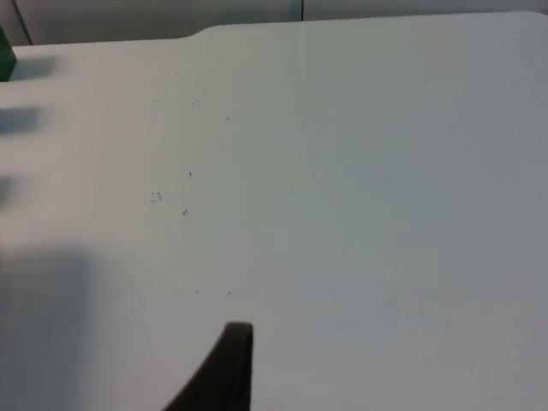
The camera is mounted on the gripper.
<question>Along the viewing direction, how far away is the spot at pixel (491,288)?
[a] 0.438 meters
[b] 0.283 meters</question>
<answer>a</answer>
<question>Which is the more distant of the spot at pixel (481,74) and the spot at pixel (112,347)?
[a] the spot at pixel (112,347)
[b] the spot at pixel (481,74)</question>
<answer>b</answer>
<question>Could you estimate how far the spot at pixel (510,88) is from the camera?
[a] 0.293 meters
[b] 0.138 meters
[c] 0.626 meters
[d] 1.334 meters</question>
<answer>c</answer>
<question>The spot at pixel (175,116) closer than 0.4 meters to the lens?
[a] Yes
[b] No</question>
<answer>b</answer>
